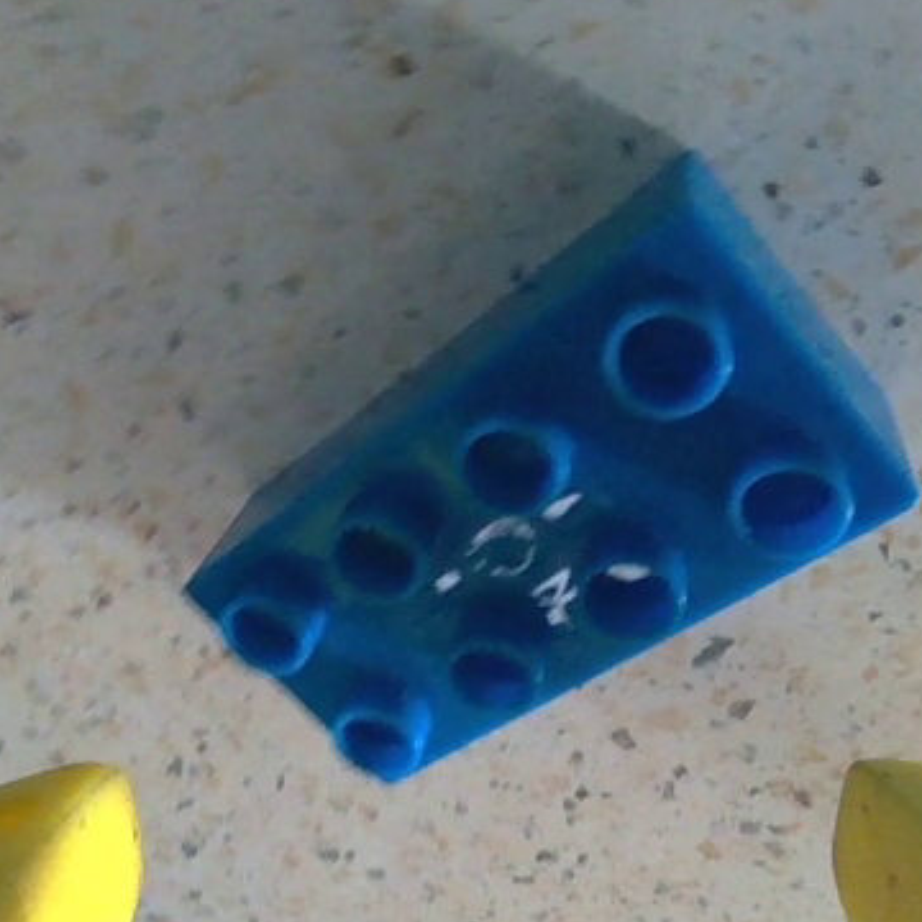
1. How far in front of the tool tip does the blue brick at (559, 536) sit along the tool axis, ignoring sideways offset? Measure in millimeters. Digits only.
8
2. Lining up with the blue brick at (559, 536) — what's the left/right and up/down move for the gripper? Measure in millimeters. Digits only. Use signs: + is left and up.
(-6, 26)
